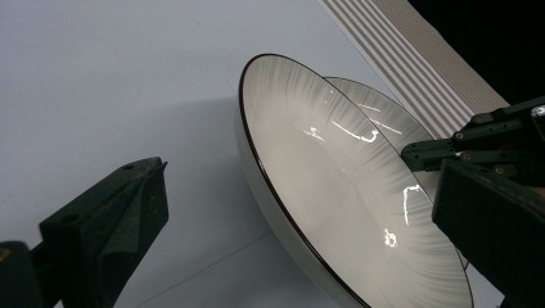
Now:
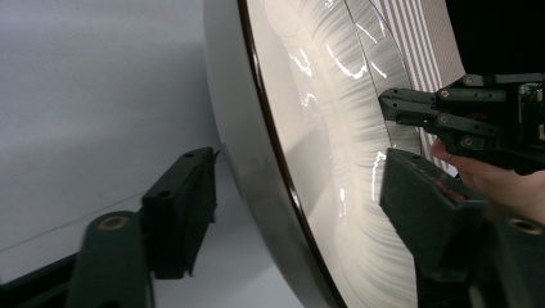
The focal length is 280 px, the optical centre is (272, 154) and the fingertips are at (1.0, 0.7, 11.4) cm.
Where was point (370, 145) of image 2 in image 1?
[403, 195]
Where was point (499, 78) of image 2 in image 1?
[507, 110]
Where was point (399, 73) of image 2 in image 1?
[415, 130]
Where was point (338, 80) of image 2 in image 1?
[359, 149]
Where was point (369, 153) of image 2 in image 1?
[403, 202]
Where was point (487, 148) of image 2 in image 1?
[521, 171]
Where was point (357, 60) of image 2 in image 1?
[371, 130]
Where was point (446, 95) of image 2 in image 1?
[462, 137]
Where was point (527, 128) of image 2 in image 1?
out of view
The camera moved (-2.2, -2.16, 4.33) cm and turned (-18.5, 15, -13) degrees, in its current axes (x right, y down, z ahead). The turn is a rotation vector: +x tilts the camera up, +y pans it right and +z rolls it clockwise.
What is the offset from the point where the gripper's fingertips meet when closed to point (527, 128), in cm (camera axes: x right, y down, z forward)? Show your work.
Match in image 1: out of view, so can't triangulate
Depth ≈ 18.5 cm
Right of the camera ≈ 17.0 cm
Down from the camera ≈ -1.7 cm
From the fingertips = (right, down, depth) - fingertips = (17.0, -1.7, 18.5) - (1.0, 0.7, 11.4) = (16.0, -2.4, 7.1) cm
Would closing now pinch that exact spot? no
